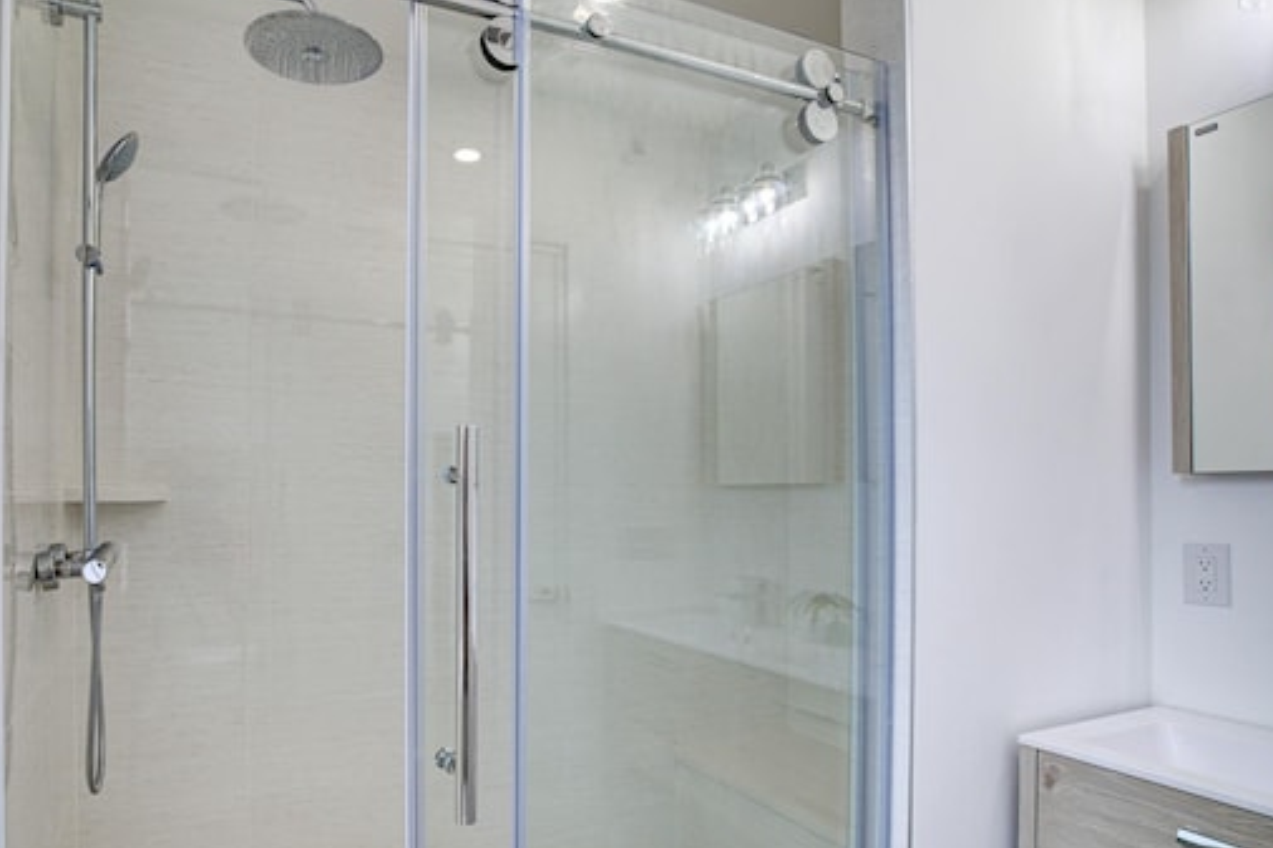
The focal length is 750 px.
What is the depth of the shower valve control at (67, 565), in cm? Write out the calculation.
Opposite edges: (30, 567), (116, 564)
Real size ≈ 16.2 cm
Size in the image = √((116 - 30)² + (567 - 564)²) = 86 px
Distance from the camera = focal length · real size / size in the image = 750 · 16.2 / 86 = 141.3 cm
